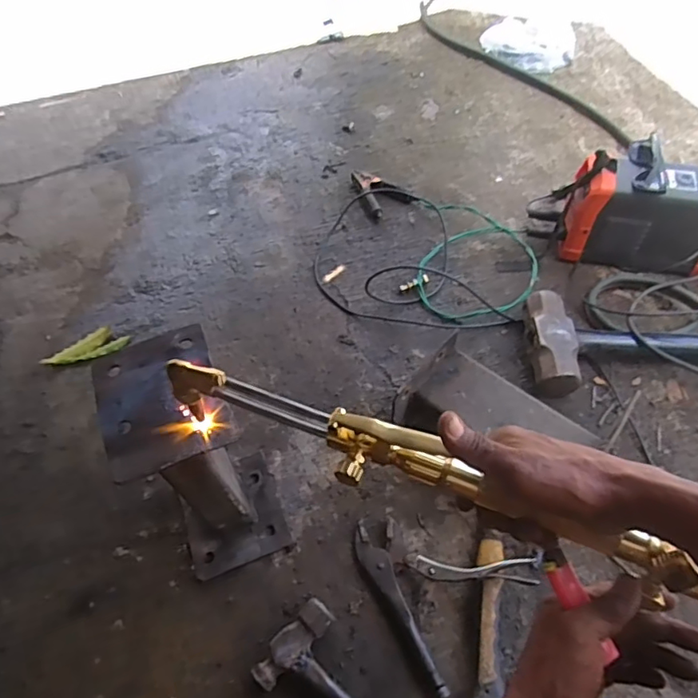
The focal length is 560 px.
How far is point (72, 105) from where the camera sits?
131.6cm

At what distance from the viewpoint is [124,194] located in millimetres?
1123

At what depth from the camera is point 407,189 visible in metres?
1.07

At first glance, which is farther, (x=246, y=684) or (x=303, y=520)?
(x=303, y=520)

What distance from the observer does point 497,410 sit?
705 mm

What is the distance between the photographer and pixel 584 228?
0.90 metres

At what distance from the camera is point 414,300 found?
93.3 centimetres

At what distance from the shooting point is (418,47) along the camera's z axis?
1386mm

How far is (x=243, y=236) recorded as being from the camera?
1058 millimetres

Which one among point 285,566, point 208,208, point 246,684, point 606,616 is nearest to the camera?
point 606,616

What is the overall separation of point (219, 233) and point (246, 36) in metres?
0.76

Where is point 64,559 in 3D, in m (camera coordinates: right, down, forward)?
(-0.366, 0.270, 0.714)

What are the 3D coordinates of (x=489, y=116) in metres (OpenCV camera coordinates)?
(0.303, -0.502, 1.203)

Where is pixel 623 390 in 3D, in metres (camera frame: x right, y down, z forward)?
(0.398, 0.060, 0.805)

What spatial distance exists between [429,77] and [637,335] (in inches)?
32.44

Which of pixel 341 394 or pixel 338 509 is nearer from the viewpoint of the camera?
pixel 338 509

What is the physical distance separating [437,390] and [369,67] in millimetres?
972

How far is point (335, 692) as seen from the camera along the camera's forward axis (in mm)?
599

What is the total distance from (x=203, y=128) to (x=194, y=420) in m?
0.91

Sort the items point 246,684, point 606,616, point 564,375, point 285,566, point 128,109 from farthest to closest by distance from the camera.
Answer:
1. point 128,109
2. point 564,375
3. point 285,566
4. point 246,684
5. point 606,616

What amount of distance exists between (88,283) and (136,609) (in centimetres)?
57.7

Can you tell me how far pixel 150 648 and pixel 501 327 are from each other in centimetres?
66.0

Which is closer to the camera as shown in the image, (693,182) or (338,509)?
(338,509)
